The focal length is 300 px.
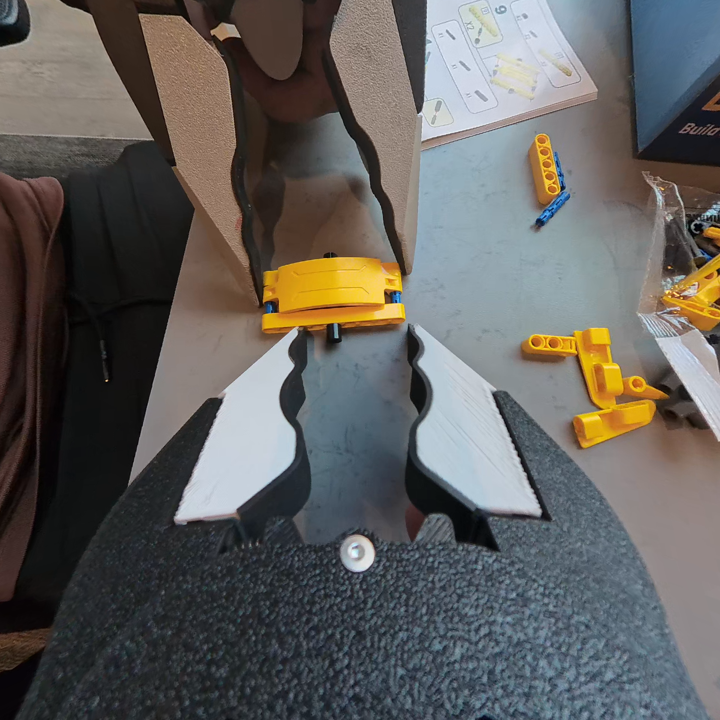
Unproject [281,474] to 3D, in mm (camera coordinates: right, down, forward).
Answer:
(-18, 26, 69)

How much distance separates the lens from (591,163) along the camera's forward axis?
6.81 inches

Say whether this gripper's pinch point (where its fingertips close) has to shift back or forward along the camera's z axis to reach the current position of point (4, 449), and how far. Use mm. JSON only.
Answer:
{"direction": "forward", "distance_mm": 54}

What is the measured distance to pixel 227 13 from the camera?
0.341ft

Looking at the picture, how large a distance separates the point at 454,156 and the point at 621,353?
140 mm

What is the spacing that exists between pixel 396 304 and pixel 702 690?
7.74 inches

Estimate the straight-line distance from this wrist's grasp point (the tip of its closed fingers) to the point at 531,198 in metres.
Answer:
0.12

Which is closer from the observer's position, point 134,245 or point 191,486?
point 191,486

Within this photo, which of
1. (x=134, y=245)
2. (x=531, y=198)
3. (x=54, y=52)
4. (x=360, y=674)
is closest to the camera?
(x=360, y=674)

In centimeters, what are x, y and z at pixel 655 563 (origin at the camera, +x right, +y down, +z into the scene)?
(12.5, 8.6, 12.8)

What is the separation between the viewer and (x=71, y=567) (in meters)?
0.21

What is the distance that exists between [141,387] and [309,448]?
0.600ft

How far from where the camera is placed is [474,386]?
97mm

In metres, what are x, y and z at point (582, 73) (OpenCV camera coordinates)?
(0.136, -0.175, 0.185)

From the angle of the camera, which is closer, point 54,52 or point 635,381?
point 635,381

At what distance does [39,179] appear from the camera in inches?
11.41

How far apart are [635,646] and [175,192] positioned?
38.7cm

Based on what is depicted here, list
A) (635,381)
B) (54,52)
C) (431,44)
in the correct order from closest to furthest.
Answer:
(635,381)
(431,44)
(54,52)

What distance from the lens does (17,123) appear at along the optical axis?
1060 millimetres

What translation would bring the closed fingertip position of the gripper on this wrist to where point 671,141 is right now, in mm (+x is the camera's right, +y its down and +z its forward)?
(165, -101, 7)

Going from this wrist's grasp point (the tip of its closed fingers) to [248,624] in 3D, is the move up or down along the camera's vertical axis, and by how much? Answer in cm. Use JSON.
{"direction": "down", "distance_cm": 5.2}

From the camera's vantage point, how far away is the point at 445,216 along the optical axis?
0.17 m

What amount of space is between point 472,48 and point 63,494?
16.10 inches

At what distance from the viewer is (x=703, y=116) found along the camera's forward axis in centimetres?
14.5

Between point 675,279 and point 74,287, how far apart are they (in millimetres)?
411

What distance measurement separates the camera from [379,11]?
10.2 cm

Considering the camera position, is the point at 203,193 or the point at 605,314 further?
the point at 605,314
